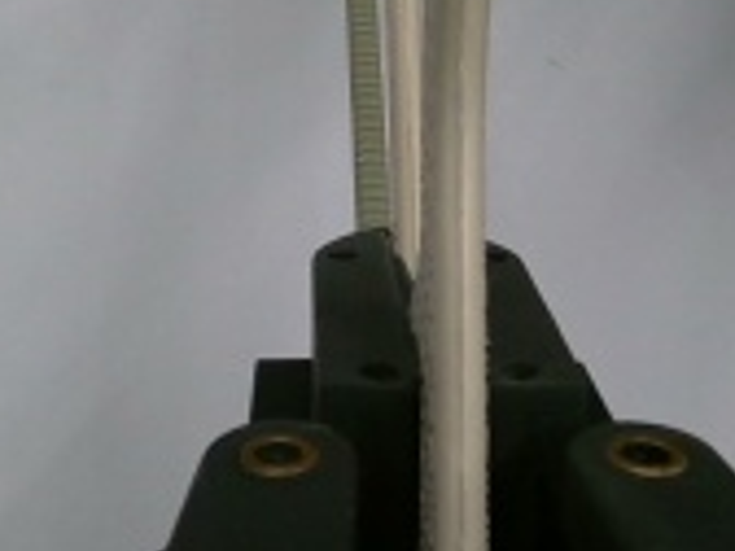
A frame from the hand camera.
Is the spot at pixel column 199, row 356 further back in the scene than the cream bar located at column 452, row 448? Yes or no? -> yes
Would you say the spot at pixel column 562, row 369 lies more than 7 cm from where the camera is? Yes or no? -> yes
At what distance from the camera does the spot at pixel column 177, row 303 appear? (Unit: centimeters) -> about 22.1 cm
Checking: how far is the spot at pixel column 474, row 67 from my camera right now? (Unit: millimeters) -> about 79 mm
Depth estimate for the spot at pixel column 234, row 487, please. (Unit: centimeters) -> about 7.4 cm
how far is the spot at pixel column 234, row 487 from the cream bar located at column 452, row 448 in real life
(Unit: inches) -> about 0.7 in
